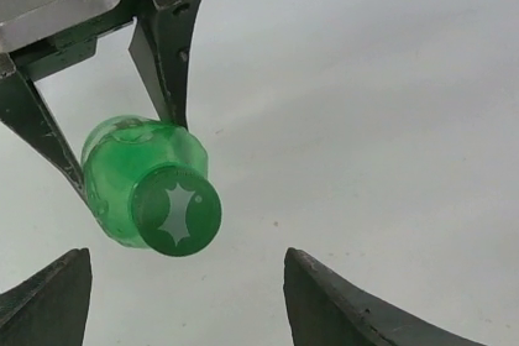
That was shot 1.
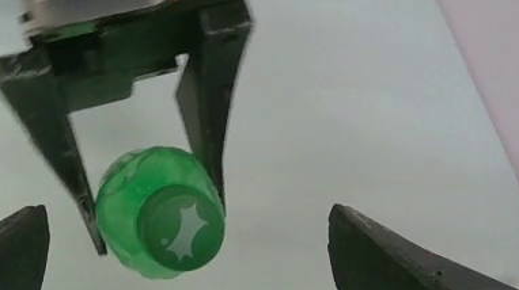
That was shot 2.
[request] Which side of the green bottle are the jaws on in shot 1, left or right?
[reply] right
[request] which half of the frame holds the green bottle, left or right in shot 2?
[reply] left
